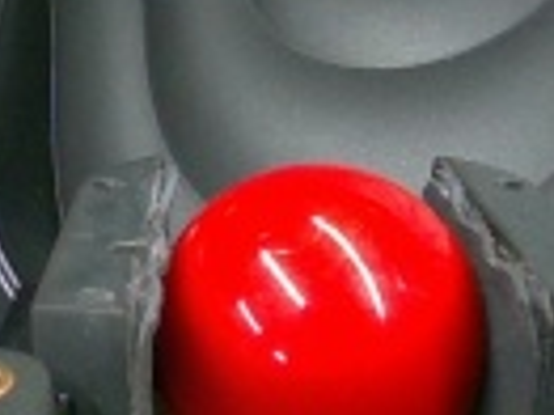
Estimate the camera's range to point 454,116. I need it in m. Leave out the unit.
0.128
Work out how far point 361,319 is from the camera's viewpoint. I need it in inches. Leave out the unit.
2.9
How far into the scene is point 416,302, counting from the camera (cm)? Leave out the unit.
7.5
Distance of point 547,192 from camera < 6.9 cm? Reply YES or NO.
NO
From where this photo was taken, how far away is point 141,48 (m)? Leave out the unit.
0.154
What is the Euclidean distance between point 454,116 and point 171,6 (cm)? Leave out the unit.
5.7
